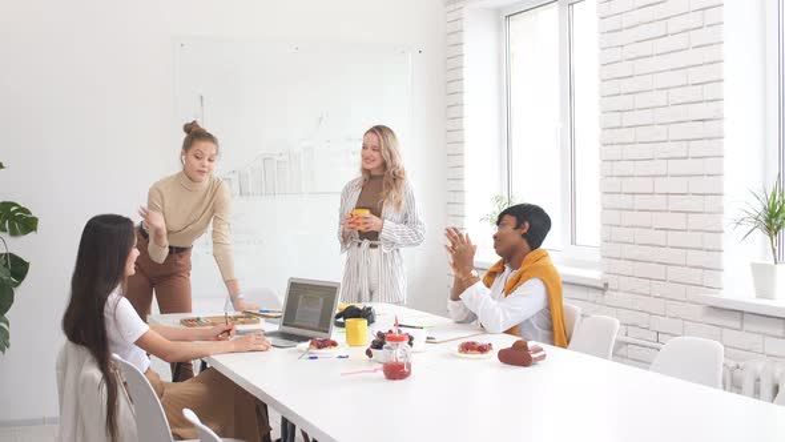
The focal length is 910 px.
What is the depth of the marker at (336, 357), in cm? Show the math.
Edge pixels: (307, 357), (348, 357)
Actual size across the view ~ 14.1 cm
Size in pixels = 348 - 307 = 41 px
Depth = focal length * actual size / size in pixels = 910 * 14.1 / 41 = 313.0 cm
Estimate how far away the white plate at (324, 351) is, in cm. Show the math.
Edge pixels: (294, 348), (341, 349)
Actual size across the view ~ 16.4 cm
Size in pixels = sqrt((341 - 294)**2 + (349 - 348)**2) = 47 px
Depth = focal length * actual size / size in pixels = 910 * 16.4 / 47 = 317.5 cm
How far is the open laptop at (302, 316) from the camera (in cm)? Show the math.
Edge pixels: (265, 332), (332, 331)
Actual size across the view ~ 25.6 cm
Size in pixels = sqrt((332 - 265)**2 + (332 - 331)**2) = 67 px
Depth = focal length * actual size / size in pixels = 910 * 25.6 / 67 = 347.7 cm
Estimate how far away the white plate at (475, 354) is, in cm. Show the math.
Edge pixels: (452, 352), (493, 353)
Actual size across the view ~ 13.6 cm
Size in pixels = sqrt((493 - 452)**2 + (353 - 352)**2) = 41 px
Depth = focal length * actual size / size in pixels = 910 * 13.6 / 41 = 301.9 cm
